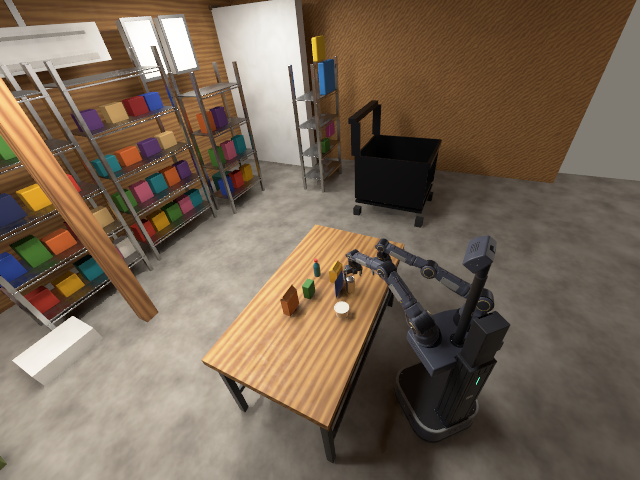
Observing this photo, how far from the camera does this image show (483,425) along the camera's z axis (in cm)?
212.5

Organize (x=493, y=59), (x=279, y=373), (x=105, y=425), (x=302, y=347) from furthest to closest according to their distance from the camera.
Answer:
1. (x=493, y=59)
2. (x=105, y=425)
3. (x=302, y=347)
4. (x=279, y=373)

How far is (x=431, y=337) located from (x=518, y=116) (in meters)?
4.406

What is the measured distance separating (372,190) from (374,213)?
0.491m

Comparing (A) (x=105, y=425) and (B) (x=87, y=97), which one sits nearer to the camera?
(A) (x=105, y=425)

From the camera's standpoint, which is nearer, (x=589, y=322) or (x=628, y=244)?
(x=589, y=322)

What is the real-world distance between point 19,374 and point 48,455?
104.8cm

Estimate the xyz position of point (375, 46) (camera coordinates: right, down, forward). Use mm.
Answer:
(902, -3144, 4696)

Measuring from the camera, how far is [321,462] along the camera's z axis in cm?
203.1

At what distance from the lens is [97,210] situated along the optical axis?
10.651ft

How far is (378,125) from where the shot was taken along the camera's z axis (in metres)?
4.334

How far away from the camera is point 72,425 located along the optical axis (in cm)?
236.5

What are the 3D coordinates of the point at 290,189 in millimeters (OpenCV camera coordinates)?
(-540, -924, 5287)

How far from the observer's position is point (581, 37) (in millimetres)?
3636

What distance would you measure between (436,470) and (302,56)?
5.448 meters

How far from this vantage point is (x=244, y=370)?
1.769 metres

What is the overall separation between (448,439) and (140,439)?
7.624 feet

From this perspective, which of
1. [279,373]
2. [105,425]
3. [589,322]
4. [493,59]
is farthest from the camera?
[493,59]

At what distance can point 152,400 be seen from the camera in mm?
2471

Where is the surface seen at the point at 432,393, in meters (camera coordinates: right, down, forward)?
(0.814, 1.111, 2.091)

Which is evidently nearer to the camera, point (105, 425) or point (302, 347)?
point (302, 347)

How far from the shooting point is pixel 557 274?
3.190 m

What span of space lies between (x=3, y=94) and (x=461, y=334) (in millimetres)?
3149
